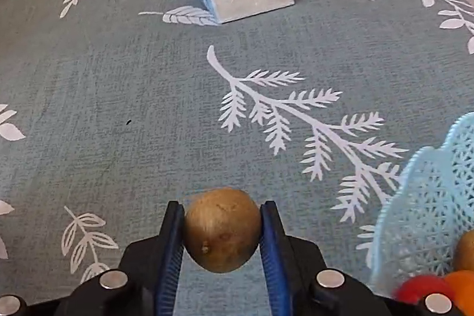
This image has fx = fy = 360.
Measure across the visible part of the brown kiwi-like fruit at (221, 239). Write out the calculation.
True span ≈ 2.9 cm
Edge pixels: (218, 273), (226, 187)
Span in the image = √((226 - 218)² + (273 - 187)²) = 86 px
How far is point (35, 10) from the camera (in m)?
0.486
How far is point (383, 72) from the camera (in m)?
0.283
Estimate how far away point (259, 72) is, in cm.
30.2
